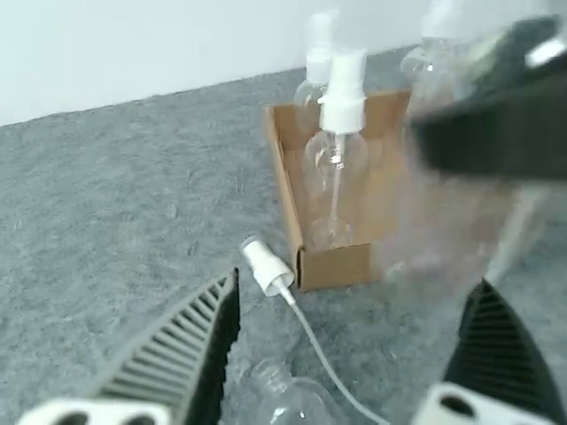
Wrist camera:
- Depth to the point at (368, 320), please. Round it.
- Roughly 0.25 m.
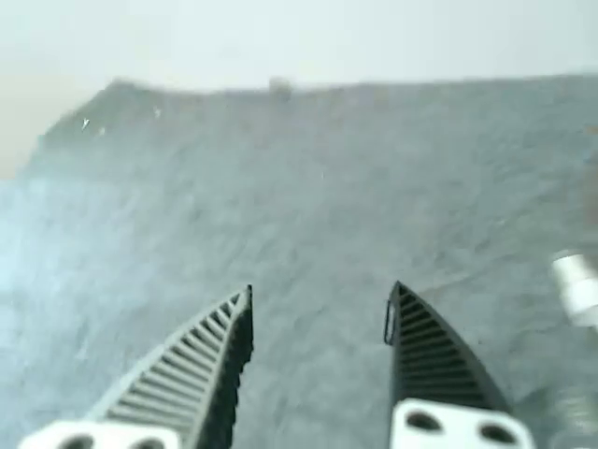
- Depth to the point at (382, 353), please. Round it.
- Roughly 0.24 m.
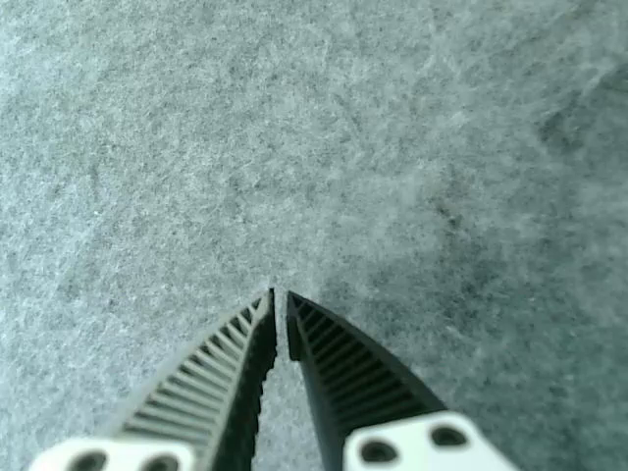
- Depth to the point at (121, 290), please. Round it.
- Roughly 0.16 m.
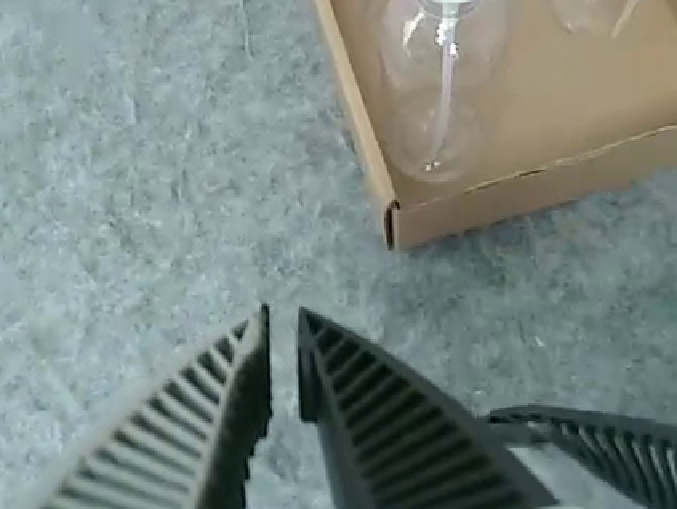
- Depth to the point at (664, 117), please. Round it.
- Roughly 0.28 m.
